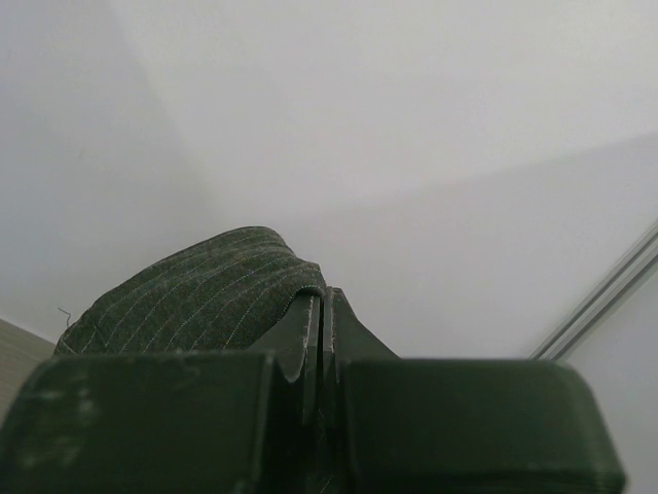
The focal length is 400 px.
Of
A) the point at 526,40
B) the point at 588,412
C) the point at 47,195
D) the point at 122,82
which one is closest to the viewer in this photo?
the point at 588,412

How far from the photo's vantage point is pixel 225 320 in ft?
0.45

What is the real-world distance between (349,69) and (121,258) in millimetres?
474

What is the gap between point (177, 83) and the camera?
1.818 feet

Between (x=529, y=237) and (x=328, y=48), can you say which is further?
(x=529, y=237)

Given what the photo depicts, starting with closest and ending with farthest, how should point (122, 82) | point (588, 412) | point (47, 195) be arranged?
point (588, 412) → point (122, 82) → point (47, 195)

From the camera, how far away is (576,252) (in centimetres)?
60.0

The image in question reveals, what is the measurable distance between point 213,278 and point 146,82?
20.55 inches

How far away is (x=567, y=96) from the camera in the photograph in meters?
0.51

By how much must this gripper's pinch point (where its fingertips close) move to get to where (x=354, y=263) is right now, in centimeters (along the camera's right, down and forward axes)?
(4.0, 1.0, 49.3)

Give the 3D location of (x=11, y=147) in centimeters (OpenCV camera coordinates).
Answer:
(-48.7, -15.1, 60.9)

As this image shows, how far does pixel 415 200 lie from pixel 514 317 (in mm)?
263

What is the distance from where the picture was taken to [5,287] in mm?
714

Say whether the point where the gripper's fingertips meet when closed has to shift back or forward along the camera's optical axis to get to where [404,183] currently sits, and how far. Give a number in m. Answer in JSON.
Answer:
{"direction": "forward", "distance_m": 0.433}

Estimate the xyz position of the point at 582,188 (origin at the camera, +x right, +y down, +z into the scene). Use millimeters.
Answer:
(351, -80, 557)

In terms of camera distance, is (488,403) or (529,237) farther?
(529,237)

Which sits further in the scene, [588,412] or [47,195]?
[47,195]

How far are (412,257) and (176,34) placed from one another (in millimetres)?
458

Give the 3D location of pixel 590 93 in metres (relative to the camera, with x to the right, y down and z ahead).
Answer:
(0.326, -0.192, 0.499)

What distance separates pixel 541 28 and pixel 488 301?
388 mm

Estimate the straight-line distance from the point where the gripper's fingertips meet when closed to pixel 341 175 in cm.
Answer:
45.3

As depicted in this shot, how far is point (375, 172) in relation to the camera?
0.58 m

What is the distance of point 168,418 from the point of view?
1.23 inches

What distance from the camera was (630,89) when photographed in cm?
48.9

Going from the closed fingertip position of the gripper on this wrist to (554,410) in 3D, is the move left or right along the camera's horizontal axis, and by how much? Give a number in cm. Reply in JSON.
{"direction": "right", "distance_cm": 2.0}

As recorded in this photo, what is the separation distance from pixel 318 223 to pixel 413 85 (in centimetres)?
23.7

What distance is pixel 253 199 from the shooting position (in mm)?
613
